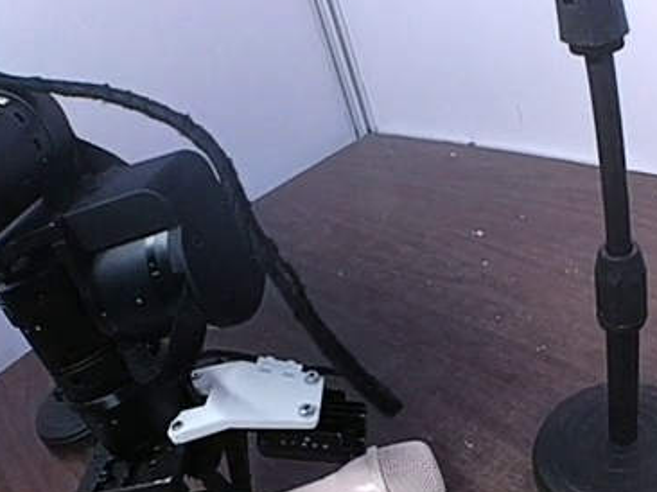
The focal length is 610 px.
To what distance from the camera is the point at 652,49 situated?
0.545 meters

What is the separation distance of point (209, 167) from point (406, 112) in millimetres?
702

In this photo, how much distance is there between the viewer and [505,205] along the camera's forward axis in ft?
2.014

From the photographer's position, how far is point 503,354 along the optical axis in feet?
1.407

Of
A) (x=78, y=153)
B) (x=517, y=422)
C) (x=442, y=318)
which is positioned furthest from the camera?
(x=442, y=318)

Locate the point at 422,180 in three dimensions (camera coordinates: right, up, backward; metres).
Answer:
(0.113, 0.080, -0.729)

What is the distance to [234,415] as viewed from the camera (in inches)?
10.89

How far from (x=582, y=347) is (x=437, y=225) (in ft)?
0.811

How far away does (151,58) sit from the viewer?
0.771 m

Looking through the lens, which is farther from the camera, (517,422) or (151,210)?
(517,422)

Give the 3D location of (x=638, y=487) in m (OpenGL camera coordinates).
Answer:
(0.164, -0.127, -0.277)

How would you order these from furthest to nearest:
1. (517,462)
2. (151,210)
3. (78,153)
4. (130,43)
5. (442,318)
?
(130,43), (442,318), (517,462), (78,153), (151,210)

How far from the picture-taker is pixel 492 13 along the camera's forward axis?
683mm

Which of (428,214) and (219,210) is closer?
(219,210)

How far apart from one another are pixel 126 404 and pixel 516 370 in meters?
0.267

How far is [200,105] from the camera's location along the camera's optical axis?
2.715ft

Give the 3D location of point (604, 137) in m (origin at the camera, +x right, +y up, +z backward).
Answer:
(0.106, 0.045, -0.219)

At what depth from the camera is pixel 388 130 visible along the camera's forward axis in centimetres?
96.0

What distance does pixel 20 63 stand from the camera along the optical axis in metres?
0.666

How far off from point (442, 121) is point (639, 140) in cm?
30.4

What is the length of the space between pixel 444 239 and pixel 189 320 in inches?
16.28

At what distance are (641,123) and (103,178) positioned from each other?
0.568 meters

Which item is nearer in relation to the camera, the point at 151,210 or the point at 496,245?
the point at 151,210
